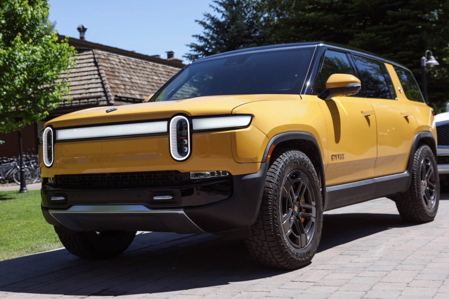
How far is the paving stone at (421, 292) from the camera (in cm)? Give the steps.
Edges: (401, 293), (436, 292)
True size ≈ 22.9 cm
Size in the image = √((436 - 401)² + (293 - 292)²) = 35 px
Focal length ≈ 610 px
Distance = focal length × true size / size in the image = 610 × 22.9 / 35 = 399.1 cm
